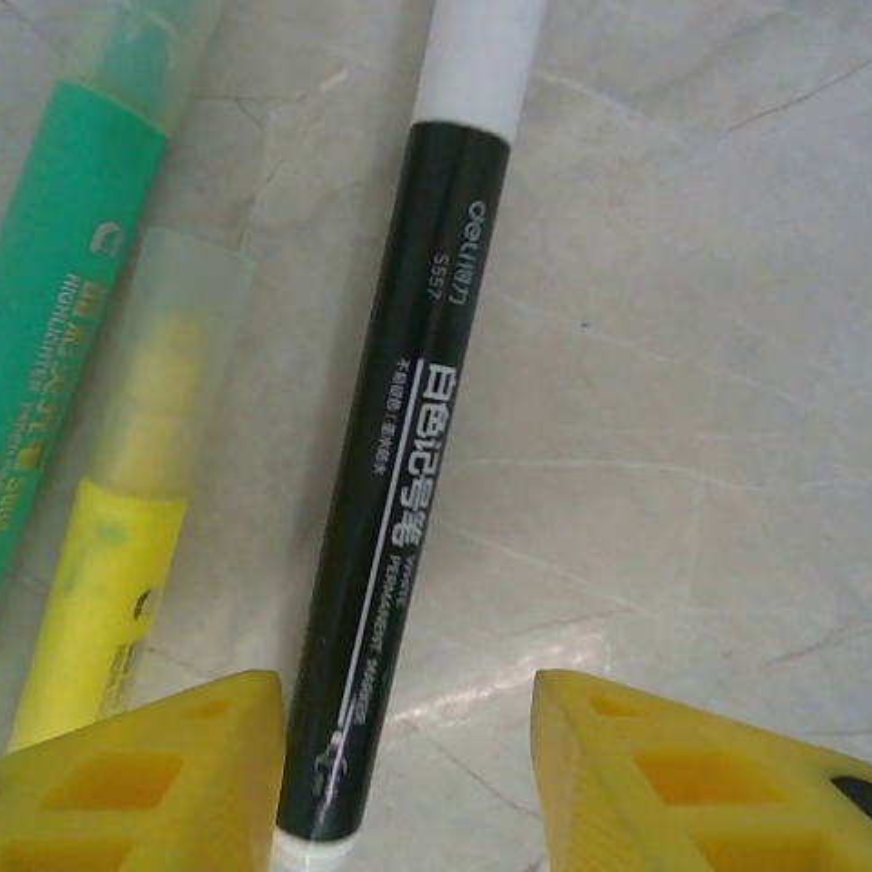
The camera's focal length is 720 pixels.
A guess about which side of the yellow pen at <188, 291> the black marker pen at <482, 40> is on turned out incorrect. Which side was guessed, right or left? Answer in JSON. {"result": "left"}
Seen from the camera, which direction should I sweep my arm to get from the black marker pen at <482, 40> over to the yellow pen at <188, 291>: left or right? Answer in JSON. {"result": "left"}
